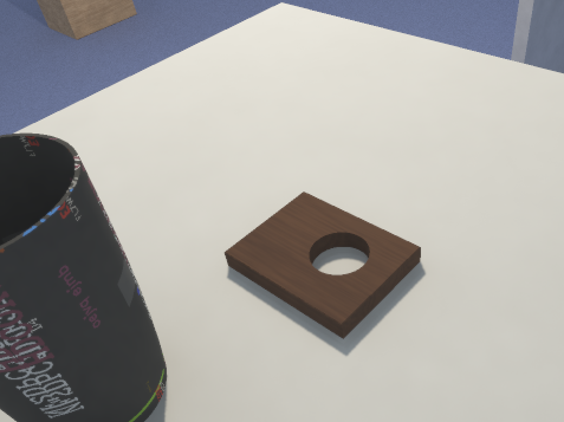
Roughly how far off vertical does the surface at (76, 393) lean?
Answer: 4°.
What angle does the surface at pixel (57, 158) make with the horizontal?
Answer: 90°.
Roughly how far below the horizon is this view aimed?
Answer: 39°.
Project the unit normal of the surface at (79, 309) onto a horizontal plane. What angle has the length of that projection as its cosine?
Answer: 1°.
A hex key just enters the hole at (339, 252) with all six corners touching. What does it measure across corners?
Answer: 3.5 centimetres.
